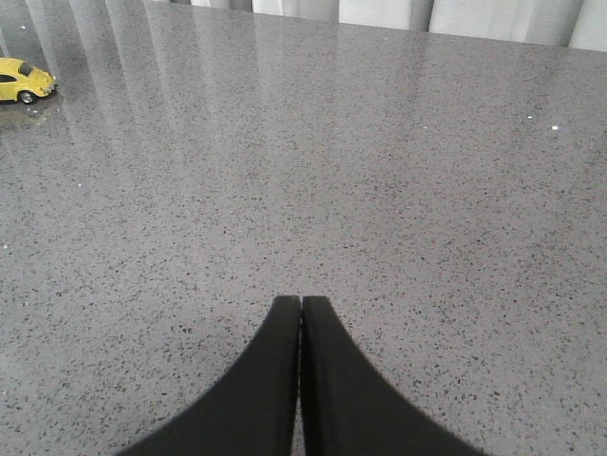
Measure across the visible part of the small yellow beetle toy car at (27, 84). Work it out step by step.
Physical size ≈ 4.9 cm
Endpoints: (27, 64), (27, 104)
Size in pixels = 104 - 64 = 40 px
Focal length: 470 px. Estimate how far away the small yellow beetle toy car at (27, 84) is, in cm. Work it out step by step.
Depth = focal length · physical size / size in pixels = 470 · 4.9 / 40 = 57.6 cm
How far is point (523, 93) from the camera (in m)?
0.55
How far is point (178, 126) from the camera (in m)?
0.50
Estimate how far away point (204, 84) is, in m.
0.57
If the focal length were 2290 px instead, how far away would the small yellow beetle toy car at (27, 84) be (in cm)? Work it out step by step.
Depth = focal length · physical size / size in pixels = 2290 · 4.9 / 40 = 280.5 cm
